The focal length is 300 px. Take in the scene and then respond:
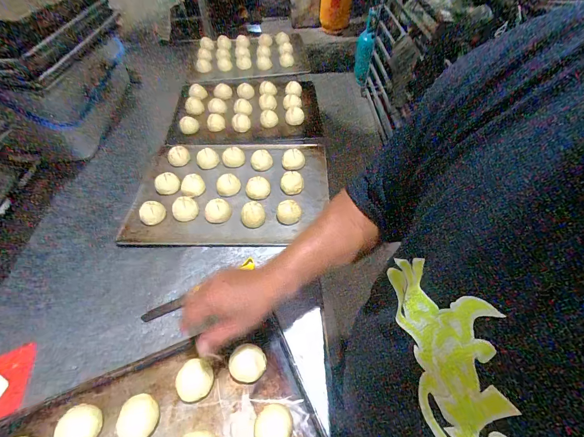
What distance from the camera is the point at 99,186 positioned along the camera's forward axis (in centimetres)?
71.4

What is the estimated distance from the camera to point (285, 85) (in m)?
1.022

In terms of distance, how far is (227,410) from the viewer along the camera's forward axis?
1.427 ft

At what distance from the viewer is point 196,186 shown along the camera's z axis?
2.308 ft

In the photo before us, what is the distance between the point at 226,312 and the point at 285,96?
2.537 feet

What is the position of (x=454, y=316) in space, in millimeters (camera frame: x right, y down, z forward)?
(124, 75, 228)

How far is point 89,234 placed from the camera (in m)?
0.650

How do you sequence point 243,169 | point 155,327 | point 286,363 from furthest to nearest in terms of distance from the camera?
point 243,169 > point 155,327 > point 286,363

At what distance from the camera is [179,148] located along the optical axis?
0.770 metres

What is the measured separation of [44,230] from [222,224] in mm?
368

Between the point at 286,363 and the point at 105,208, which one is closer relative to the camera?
the point at 286,363

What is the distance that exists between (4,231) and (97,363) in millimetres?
339

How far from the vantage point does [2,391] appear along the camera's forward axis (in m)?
0.454

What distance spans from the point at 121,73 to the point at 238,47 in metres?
0.478

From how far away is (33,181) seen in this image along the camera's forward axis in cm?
64.1

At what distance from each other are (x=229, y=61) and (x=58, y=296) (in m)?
0.958

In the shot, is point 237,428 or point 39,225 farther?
point 39,225

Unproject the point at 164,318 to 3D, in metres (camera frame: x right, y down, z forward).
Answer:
(-0.229, 0.179, 0.535)

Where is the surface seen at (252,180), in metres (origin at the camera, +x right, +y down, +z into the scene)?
(-0.091, -0.088, 0.698)

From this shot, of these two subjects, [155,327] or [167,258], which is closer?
[155,327]

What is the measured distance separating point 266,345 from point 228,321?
124 millimetres

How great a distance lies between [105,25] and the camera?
0.682m

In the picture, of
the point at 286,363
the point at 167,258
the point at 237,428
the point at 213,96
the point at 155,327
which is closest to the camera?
the point at 237,428
